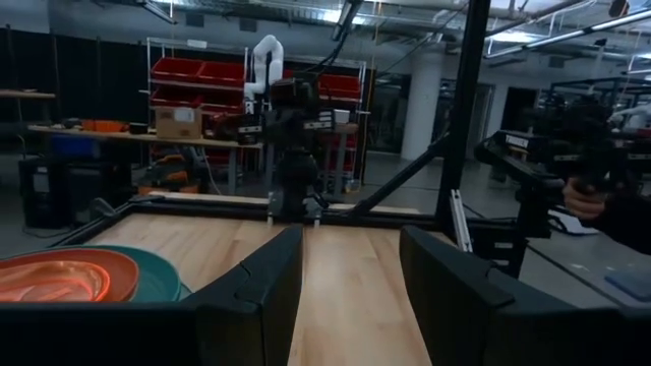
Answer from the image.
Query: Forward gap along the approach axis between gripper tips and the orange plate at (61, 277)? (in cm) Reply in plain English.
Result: 22.7cm or so.
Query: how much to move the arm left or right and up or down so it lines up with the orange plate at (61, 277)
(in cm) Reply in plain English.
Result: About 32.5cm to the left and 17.6cm down.
